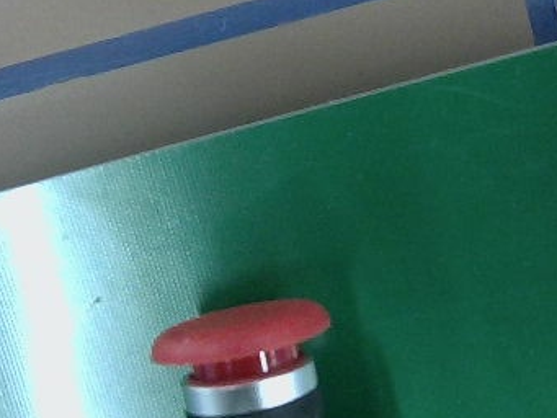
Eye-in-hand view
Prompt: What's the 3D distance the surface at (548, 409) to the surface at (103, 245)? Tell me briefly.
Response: It comes to 11.3 cm.

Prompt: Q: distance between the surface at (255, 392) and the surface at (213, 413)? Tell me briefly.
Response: Best guess: 1.0 cm.

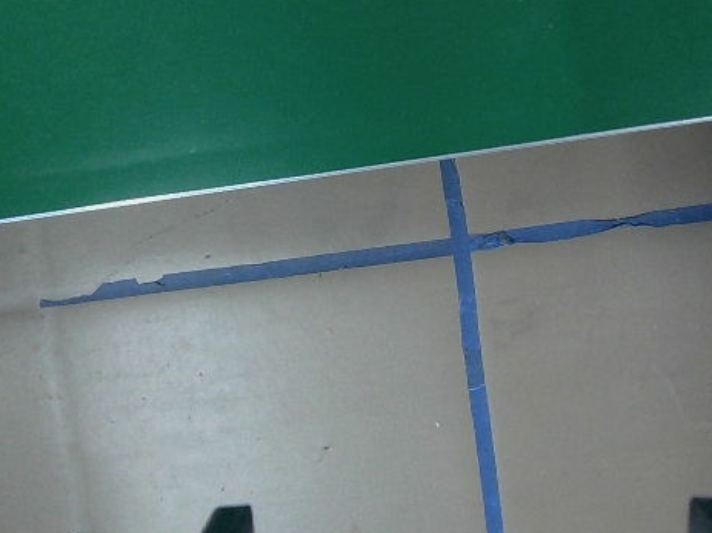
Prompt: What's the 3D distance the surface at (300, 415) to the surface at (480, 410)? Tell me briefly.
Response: It comes to 10.7 cm.

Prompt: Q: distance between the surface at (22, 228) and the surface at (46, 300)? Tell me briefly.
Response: Best guess: 4.4 cm.

